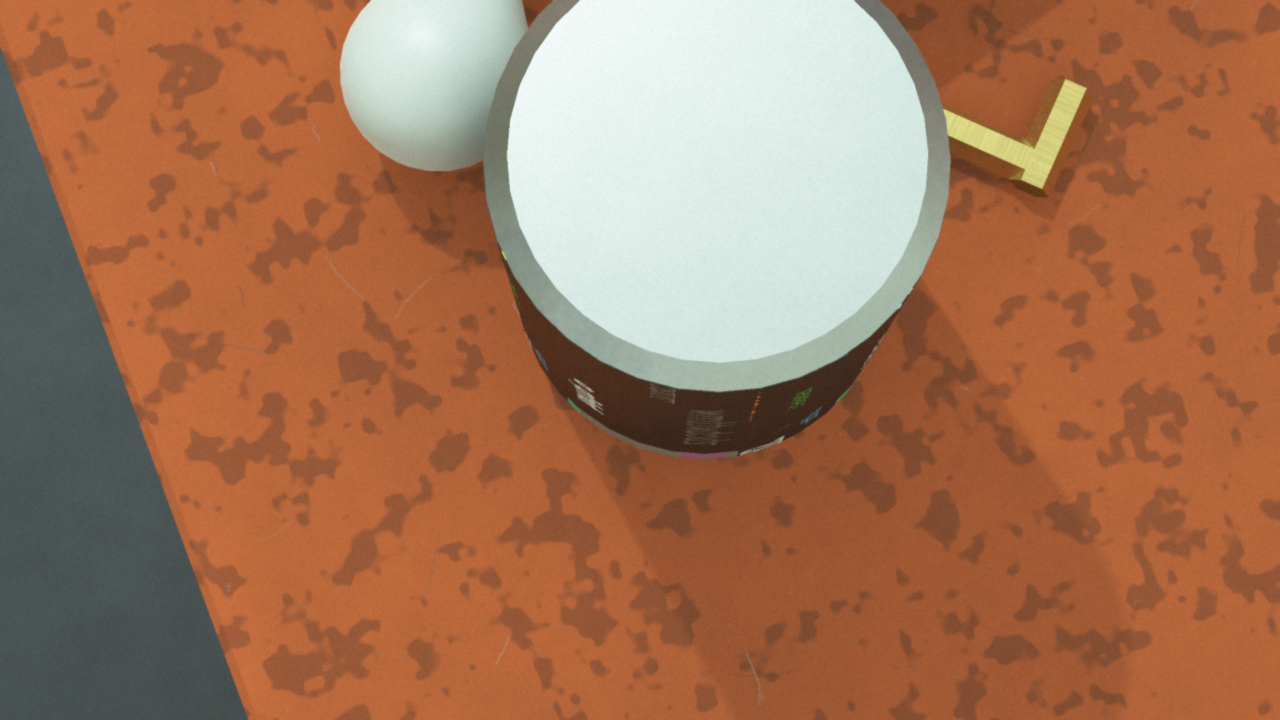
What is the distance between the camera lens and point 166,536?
1.35m

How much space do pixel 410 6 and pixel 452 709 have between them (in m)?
0.14

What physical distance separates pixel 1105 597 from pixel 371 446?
148mm

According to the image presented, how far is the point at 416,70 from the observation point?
0.47m

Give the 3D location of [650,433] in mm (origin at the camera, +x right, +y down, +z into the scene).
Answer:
(2, 14, 462)

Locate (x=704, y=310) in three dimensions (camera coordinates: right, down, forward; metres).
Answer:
(0.010, -0.008, 0.389)

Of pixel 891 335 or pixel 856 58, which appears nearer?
pixel 856 58

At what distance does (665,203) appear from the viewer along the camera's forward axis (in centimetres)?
39.2

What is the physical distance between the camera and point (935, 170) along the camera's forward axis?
1.293 ft

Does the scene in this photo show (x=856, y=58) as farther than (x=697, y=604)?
No

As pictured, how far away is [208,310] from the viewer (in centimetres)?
50.1

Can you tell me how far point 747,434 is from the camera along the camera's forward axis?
0.46 metres

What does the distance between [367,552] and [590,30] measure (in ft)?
0.46

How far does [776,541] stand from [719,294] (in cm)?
11.5

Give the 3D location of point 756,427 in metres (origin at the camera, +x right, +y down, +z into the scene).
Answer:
(0.021, 0.012, 0.448)

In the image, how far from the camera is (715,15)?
39.6cm

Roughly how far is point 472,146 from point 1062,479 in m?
0.13

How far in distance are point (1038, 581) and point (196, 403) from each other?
17.0cm

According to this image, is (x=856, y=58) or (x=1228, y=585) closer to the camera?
(x=856, y=58)

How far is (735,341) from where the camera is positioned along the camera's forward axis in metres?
0.39

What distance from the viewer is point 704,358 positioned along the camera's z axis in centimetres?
38.8
